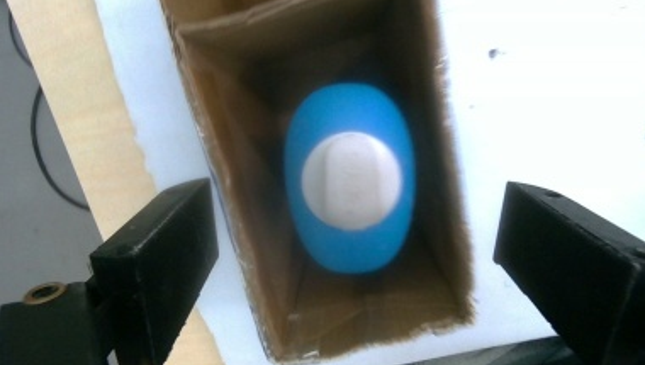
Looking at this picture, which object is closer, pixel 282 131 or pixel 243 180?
pixel 243 180

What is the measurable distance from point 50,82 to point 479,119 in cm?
38.0

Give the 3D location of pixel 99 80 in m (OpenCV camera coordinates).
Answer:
(-0.200, -0.091, 0.328)

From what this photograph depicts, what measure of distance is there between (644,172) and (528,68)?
0.129 meters

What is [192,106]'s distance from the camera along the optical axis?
146 mm

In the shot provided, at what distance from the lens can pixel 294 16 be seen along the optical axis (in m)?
0.156

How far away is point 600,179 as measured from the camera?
0.302m

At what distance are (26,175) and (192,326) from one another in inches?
39.37

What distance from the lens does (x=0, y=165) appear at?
1033 millimetres

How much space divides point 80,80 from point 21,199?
0.984 m

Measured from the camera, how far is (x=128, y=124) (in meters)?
0.334

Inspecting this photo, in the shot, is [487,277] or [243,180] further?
[487,277]

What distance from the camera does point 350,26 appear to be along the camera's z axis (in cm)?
22.8

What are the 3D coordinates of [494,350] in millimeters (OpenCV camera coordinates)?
(212, 207, 449)

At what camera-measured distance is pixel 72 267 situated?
1082mm

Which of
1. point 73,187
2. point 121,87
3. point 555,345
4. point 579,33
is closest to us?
point 579,33

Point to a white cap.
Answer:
(347,187)

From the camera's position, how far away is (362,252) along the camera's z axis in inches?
5.76
